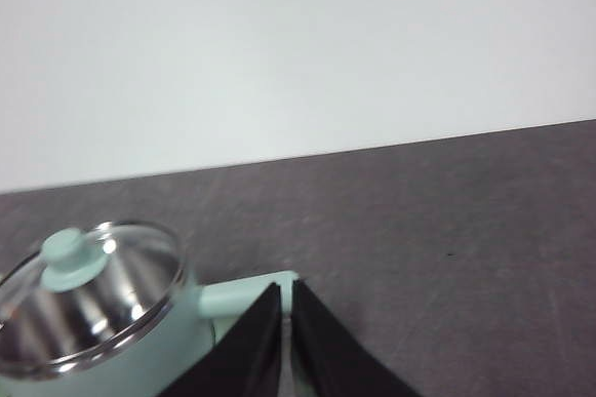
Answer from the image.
forward gripper travel left to the lid (cm) ... 20.7
the lid left-right relation to gripper ... left
